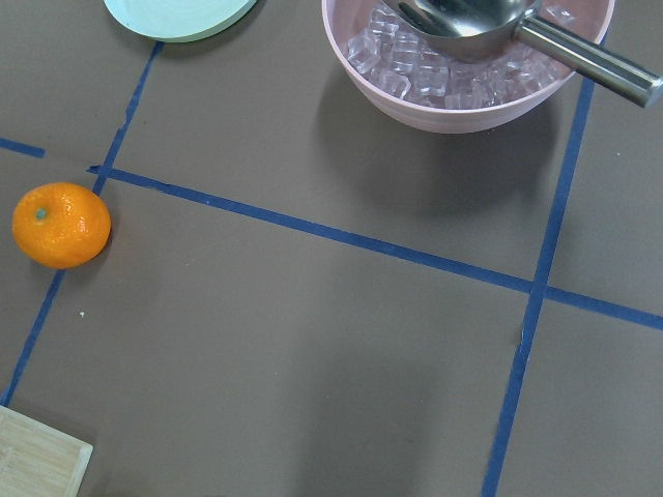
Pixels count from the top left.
1. From the camera, how far is pixel [639, 304]?
Approx. 14.0 in
2. Depth ordering question: pixel [50, 178] in front of pixel [481, 106] relative to the camera? Write 1 for yes and 0 for no.
0
3. Which one is deeper in the image, pixel [608, 420] or pixel [220, 129]?
Pixel [220, 129]
4. In this picture, how far from the camera is pixel [545, 83]?
Approx. 13.5 in
5. What distance is there between pixel [463, 127] and pixel [608, 420]?
Approx. 9.2 in
